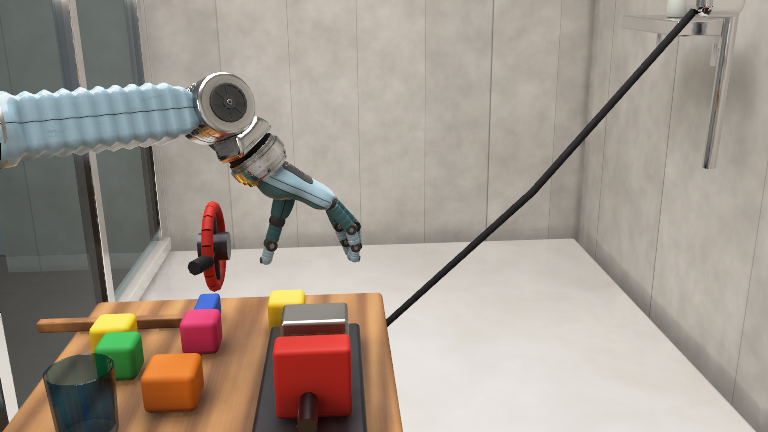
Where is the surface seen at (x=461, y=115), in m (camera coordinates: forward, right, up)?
(3.342, 0.353, 0.457)

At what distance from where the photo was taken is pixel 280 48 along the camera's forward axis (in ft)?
10.506

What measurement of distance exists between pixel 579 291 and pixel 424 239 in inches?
35.14

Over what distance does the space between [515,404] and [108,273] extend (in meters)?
1.424

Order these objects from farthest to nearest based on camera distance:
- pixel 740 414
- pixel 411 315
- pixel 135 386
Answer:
1. pixel 411 315
2. pixel 740 414
3. pixel 135 386

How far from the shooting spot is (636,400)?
2.096 metres

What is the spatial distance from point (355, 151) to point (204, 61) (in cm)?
77.0

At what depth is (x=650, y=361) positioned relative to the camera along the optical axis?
90.96 inches

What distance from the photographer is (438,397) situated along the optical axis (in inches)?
83.58

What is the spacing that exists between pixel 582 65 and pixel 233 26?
5.104 ft

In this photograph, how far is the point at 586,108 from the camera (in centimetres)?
336.9

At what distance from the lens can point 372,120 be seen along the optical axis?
3323 mm

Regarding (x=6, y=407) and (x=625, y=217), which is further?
(x=625, y=217)

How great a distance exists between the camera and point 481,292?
2.842 meters

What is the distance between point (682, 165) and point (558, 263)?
2.662 feet

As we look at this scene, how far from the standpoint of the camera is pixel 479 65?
10.759 ft

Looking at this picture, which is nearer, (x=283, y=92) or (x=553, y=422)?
(x=553, y=422)

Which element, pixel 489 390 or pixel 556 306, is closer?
pixel 489 390

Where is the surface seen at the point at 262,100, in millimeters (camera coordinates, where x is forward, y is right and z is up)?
(3264, -540, 514)

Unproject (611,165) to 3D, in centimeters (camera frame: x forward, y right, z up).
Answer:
(309.3, 95.8, 21.3)

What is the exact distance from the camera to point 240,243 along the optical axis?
345.7cm

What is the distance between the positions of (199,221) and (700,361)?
219.4 cm

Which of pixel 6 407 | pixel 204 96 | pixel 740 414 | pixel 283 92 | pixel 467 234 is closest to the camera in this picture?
pixel 204 96
